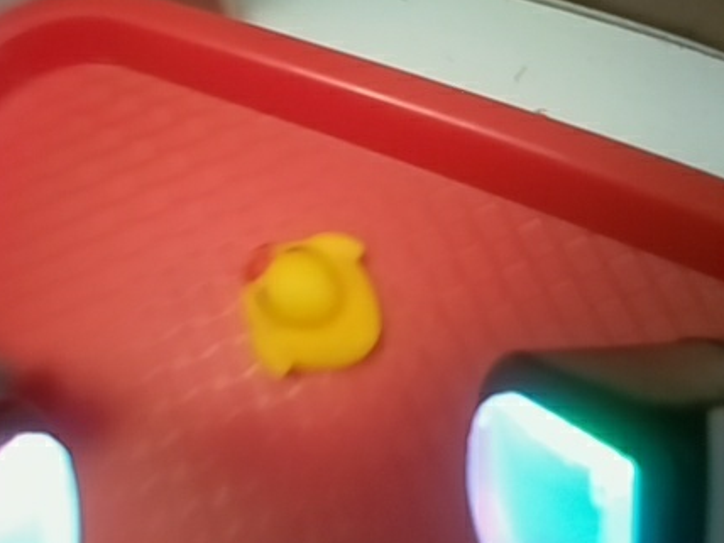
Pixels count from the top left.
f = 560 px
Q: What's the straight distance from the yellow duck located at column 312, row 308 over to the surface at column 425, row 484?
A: 51 mm
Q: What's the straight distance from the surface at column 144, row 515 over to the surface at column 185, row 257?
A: 67 mm
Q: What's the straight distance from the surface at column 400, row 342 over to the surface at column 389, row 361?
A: 5 mm
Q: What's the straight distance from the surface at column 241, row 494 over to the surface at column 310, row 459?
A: 19 mm
